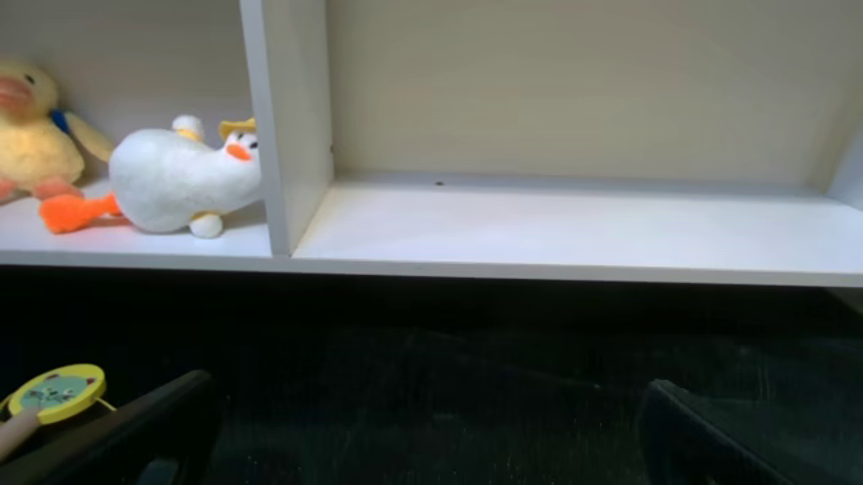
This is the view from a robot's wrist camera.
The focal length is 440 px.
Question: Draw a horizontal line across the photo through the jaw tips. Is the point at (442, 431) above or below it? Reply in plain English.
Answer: In the photo, the point at (442, 431) is below the jaw tips.

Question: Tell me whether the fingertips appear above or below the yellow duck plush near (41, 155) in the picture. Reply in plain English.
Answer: In the picture, the fingertips are below the yellow duck plush near (41, 155).

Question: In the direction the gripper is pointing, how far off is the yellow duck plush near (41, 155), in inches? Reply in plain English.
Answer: Measured along the approach axis, the fingertips are short of the yellow duck plush near (41, 155) by 11.5 in.

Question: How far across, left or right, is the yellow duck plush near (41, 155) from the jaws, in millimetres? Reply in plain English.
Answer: The lateral move that lines the hand up with the yellow duck plush near (41, 155) is 341 mm to the left.

